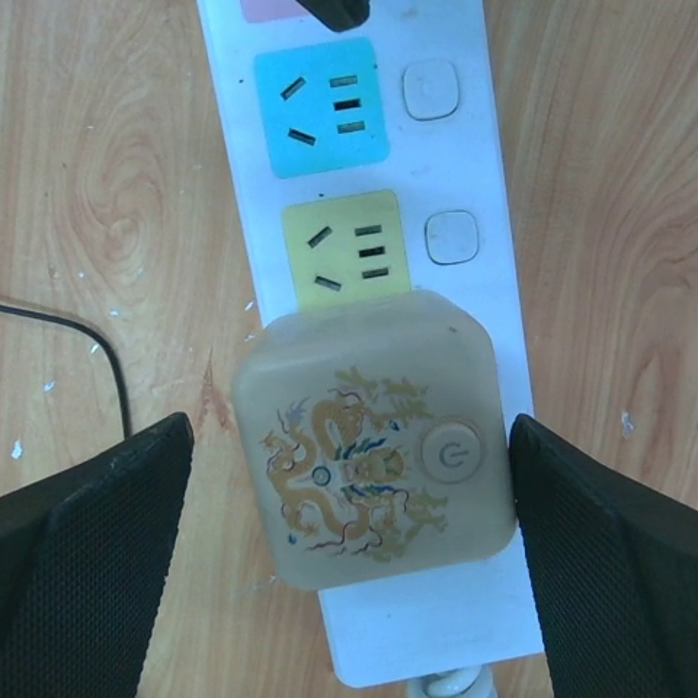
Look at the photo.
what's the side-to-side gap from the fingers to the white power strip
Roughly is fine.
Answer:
21 millimetres right
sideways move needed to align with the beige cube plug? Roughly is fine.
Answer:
5 millimetres right
